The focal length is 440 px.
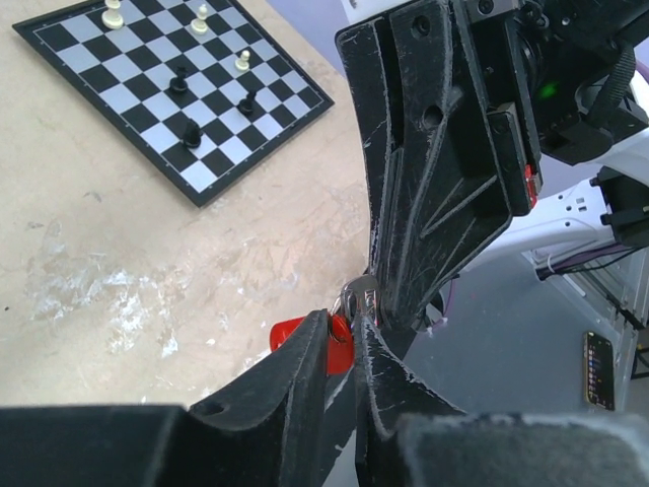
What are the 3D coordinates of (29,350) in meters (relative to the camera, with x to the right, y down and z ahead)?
(-0.307, 0.112, 0.481)

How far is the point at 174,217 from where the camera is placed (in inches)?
23.39

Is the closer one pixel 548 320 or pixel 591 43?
pixel 591 43

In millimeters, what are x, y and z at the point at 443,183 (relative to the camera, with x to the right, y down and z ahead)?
(50, -25, 178)

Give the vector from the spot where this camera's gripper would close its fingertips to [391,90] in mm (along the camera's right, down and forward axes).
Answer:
(22, -88, 28)

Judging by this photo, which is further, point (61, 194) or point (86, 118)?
point (86, 118)

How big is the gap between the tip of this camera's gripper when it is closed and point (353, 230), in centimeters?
56.3

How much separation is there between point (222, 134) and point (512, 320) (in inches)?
23.30

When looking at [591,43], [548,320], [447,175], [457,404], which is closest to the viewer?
[447,175]

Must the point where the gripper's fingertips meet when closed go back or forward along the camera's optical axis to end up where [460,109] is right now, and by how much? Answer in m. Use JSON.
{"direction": "forward", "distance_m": 0.026}

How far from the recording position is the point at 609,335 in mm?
883

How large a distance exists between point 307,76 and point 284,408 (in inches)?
29.60

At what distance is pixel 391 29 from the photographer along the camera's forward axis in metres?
0.17

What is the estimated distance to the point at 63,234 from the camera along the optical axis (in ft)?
1.75

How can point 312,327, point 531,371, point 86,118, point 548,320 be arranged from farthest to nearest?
point 548,320 → point 531,371 → point 86,118 → point 312,327

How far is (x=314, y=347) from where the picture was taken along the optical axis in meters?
0.11

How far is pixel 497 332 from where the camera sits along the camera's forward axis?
2.455 feet

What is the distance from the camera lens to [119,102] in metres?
0.60

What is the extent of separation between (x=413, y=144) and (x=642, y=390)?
8.981 feet

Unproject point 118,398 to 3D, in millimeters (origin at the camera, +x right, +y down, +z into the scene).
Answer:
(-226, 170, 497)

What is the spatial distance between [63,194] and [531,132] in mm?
543

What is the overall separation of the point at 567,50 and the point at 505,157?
0.10 meters

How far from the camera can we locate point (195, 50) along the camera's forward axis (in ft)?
2.22

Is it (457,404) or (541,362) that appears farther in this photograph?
(541,362)

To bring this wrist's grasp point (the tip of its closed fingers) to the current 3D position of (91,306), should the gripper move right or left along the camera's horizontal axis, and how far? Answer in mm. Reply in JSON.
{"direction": "left", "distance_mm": 269}

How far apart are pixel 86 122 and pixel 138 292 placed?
0.778ft

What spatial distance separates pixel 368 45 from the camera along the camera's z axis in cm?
17.6
